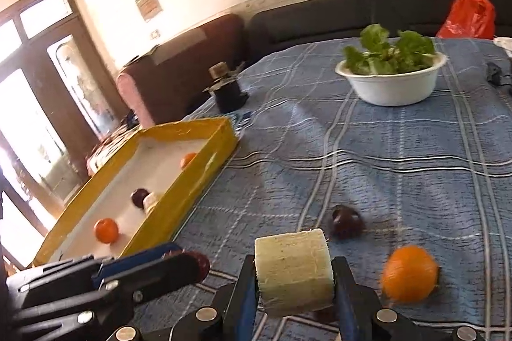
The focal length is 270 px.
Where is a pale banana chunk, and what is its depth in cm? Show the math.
Pixel: (293, 273)
Edges: (257, 279), (331, 268)
Size in the image = sqrt((331 - 257)^2 + (279 - 268)^2) = 75 px
Physical size: about 3.0 cm
Depth = focal length * physical size / size in the image = 270 * 3.0 / 75 = 10.8 cm
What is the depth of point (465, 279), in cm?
15.0
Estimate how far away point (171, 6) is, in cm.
174.4
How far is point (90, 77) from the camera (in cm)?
231.6
